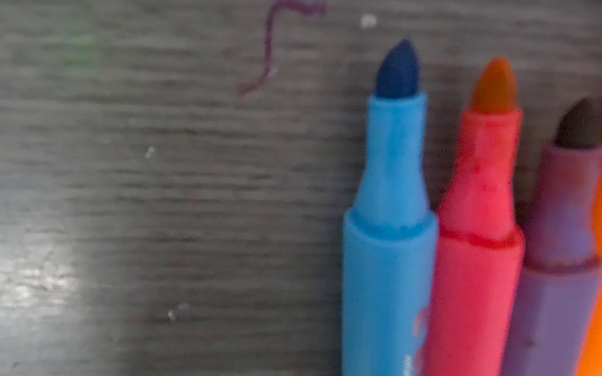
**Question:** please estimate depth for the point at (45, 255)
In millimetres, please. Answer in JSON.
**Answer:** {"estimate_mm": 67}

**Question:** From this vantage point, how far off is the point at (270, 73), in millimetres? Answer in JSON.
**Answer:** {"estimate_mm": 67}

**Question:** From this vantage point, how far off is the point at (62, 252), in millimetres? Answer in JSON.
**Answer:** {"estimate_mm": 68}

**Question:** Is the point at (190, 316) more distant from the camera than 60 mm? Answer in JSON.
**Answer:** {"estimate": true}

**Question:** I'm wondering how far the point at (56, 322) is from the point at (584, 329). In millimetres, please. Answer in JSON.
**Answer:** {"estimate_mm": 99}

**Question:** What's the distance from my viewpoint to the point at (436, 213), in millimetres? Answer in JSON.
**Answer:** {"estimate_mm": 77}

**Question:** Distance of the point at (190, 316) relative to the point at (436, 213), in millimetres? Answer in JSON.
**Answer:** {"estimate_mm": 50}

